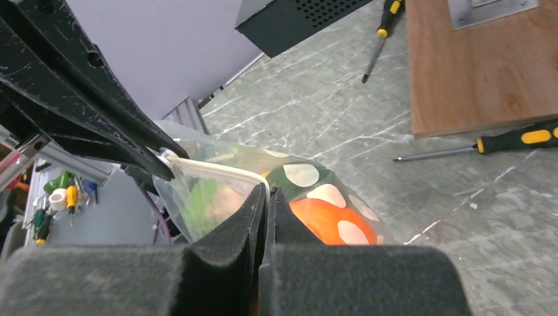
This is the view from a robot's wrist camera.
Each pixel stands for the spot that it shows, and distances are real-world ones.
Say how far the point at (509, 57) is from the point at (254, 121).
40.3 centimetres
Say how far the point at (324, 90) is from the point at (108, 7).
43.1 centimetres
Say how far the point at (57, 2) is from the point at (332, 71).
45.7 centimetres
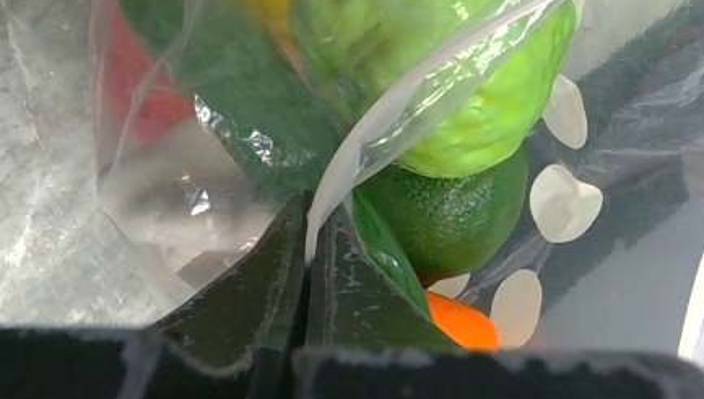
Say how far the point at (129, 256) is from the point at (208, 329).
25.4 centimetres
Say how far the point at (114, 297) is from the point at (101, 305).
0.6 centimetres
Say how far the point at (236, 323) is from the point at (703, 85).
45.9 centimetres
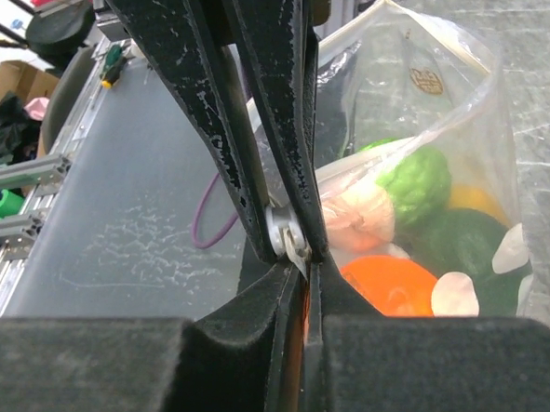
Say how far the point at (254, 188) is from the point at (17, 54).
300.9 centimetres
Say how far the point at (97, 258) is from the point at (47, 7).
103.2 centimetres
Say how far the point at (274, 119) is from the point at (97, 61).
97.1 centimetres
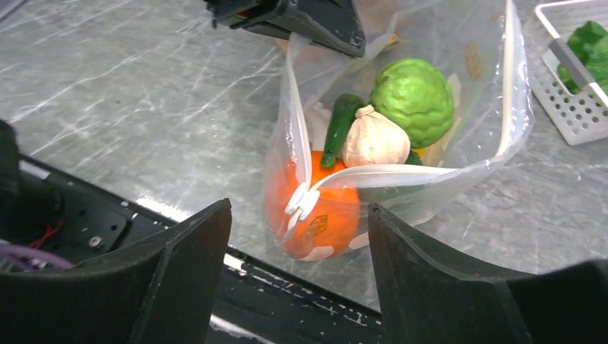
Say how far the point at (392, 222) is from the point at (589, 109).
47.7 centimetres
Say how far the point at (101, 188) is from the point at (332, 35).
32.9 centimetres
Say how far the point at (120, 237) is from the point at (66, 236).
5.3 centimetres
